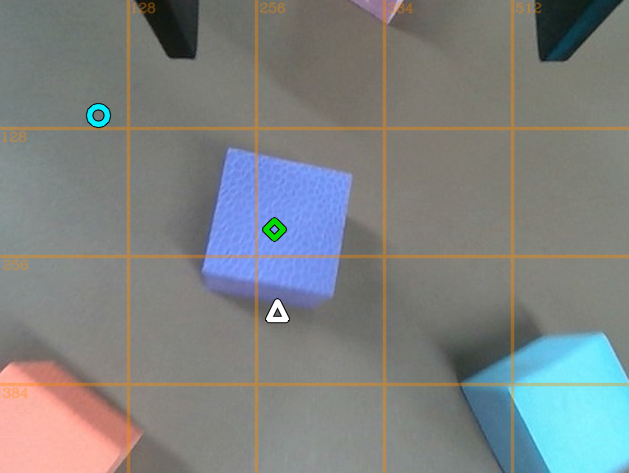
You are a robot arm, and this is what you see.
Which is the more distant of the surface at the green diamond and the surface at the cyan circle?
the surface at the cyan circle
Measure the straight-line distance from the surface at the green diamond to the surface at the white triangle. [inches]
around 2.7 inches
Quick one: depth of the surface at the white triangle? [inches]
around 12.6 inches
